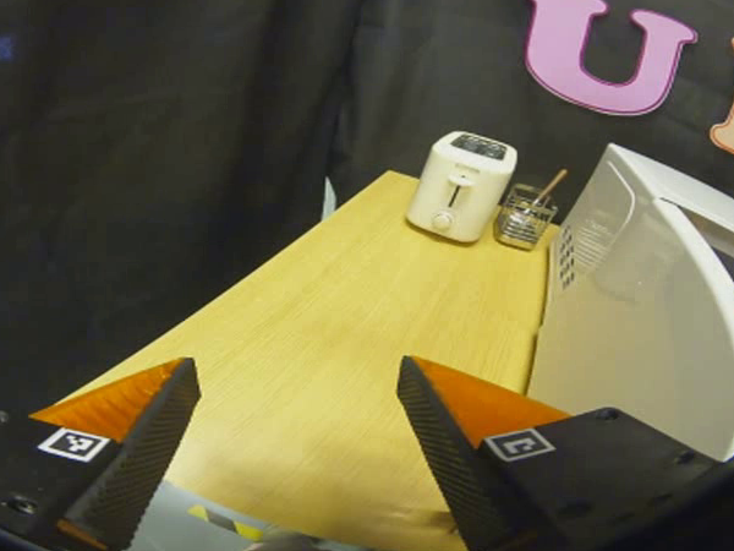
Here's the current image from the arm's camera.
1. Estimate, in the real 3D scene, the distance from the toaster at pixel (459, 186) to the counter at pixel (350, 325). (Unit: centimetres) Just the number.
26.7
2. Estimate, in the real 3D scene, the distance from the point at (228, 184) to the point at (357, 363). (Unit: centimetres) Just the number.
38.7
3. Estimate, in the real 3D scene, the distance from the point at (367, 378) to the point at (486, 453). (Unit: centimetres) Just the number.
27.8
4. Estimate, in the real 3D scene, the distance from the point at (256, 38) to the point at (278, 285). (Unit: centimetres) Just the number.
39.0
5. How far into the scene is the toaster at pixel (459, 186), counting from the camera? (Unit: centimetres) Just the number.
51.7
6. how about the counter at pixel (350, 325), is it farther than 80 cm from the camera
No
